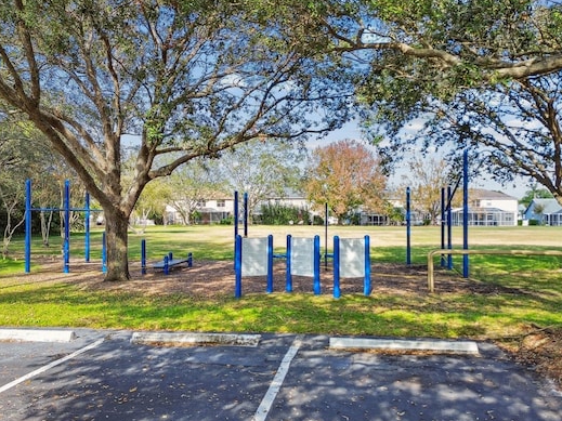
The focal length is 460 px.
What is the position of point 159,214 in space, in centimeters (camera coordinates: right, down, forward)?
(-1716, 64, 6618)

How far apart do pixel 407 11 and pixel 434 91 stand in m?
1.42

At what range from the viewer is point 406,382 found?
15.1ft

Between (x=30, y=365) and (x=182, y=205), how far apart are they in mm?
65778

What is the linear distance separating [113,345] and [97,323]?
1.44 m

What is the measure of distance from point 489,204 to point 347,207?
37830 millimetres

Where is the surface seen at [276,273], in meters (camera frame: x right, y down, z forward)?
(-0.12, 1.90, 13.95)

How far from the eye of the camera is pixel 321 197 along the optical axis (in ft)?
173

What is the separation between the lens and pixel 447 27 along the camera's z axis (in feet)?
25.2

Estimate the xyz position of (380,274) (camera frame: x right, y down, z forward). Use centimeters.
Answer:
(290, 186, 1334)

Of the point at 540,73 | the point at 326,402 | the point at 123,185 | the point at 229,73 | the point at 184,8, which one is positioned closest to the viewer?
the point at 326,402

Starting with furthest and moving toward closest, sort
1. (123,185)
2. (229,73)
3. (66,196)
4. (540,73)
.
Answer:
1. (123,185)
2. (66,196)
3. (229,73)
4. (540,73)

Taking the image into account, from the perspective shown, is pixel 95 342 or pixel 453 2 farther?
pixel 453 2

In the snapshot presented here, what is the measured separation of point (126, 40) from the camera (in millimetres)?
9987

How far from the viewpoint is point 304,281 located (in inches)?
481

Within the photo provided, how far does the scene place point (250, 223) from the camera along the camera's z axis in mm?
60453

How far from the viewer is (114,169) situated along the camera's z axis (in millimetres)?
11993

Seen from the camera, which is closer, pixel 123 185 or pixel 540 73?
pixel 540 73

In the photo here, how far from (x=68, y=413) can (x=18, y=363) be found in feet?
6.43

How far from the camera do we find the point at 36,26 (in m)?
7.96

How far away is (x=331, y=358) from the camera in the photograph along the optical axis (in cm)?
544

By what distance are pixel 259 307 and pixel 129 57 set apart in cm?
724

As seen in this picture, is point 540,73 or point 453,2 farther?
point 453,2
